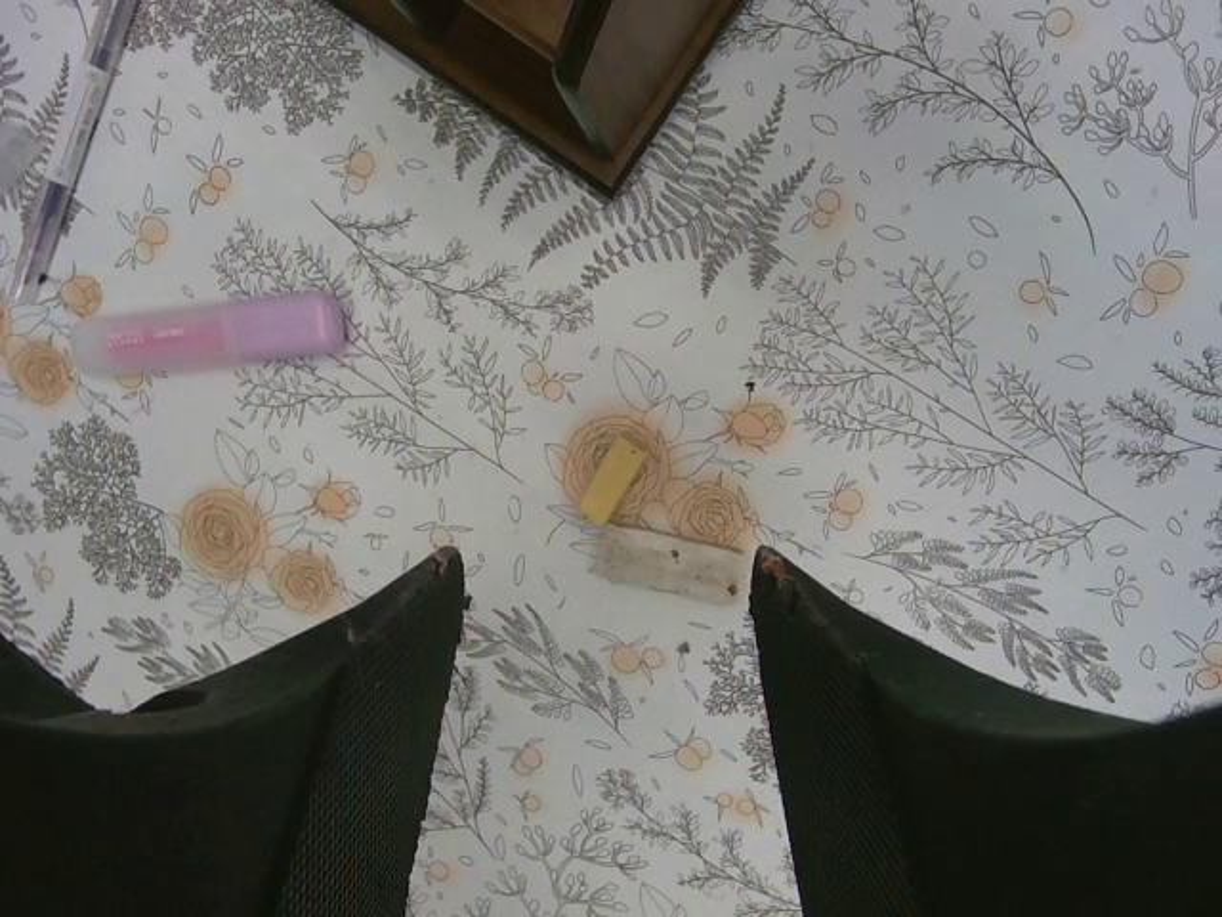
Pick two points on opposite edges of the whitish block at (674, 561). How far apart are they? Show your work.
Real span ~ 2.0 cm
Opposite edges: (669, 591), (679, 539)
Apparent span = sqrt((679 - 669)**2 + (591 - 539)**2) = 53 px
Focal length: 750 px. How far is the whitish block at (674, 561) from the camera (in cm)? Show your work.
Distance = focal length * real span / apparent span = 750 * 2.0 / 53 = 28.3 cm
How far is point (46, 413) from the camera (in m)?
0.322
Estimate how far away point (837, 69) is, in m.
0.263
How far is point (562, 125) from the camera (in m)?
0.259
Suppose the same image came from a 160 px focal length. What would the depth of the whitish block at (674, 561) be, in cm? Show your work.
Distance = focal length * real span / apparent span = 160 * 2.0 / 53 = 6.0 cm
